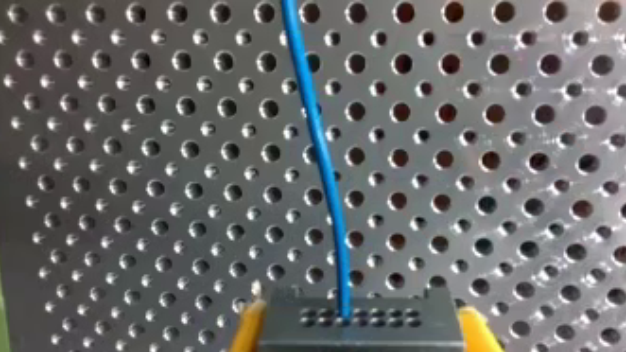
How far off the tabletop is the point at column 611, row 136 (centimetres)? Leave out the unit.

0.0

